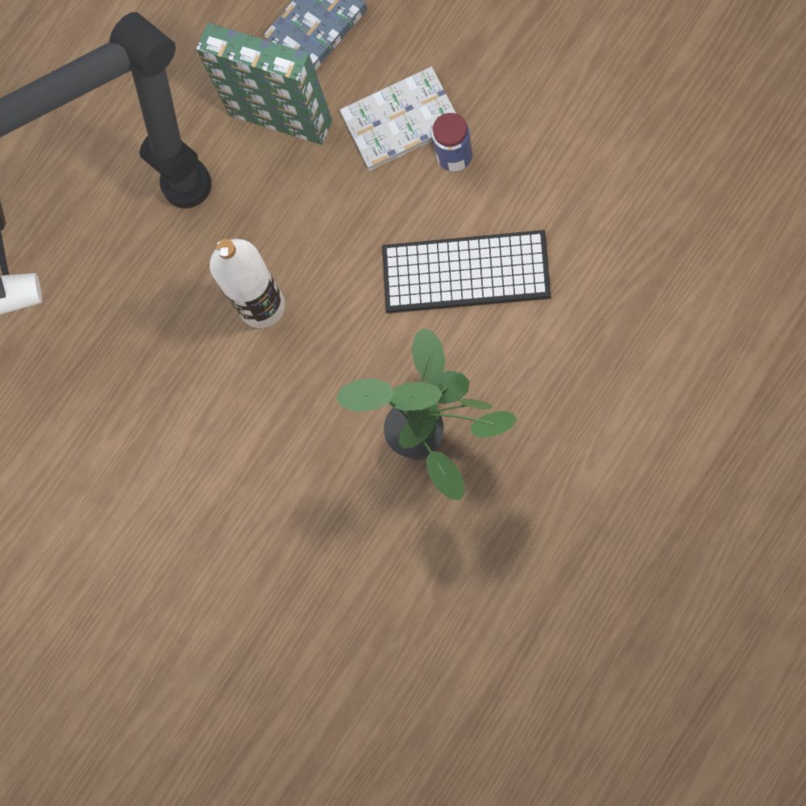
the keyboard @ x=466, y=272 depth: 2.8 meters
distance from camera to the jar @ x=452, y=142: 2.7 meters
range to the box @ x=265, y=83: 2.7 meters
measured depth of the bottle @ x=247, y=282: 2.6 meters
est. distance the keyboard @ x=466, y=272 to the box @ x=265, y=83: 0.5 meters
dist the jar @ x=452, y=142 to the bottle @ x=247, y=282: 0.5 meters
